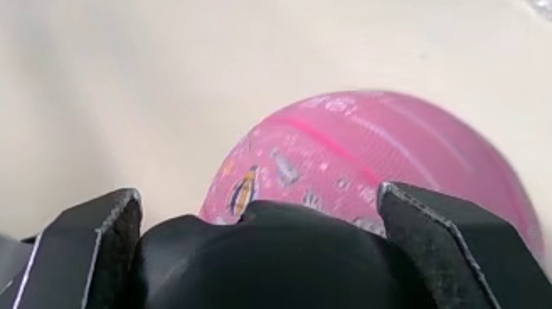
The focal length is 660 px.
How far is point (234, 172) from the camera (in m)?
0.33
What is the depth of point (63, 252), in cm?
7.4
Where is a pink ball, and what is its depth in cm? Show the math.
Position in the image: (323, 153)
Opposite edges: (232, 150), (518, 180)
Size in pixels = sqrt((518 - 232)^2 + (180 - 150)^2) = 288 px
True size: about 13.8 cm
Depth = focal length * true size / size in pixels = 660 * 13.8 / 288 = 31.6 cm
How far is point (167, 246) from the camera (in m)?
0.09
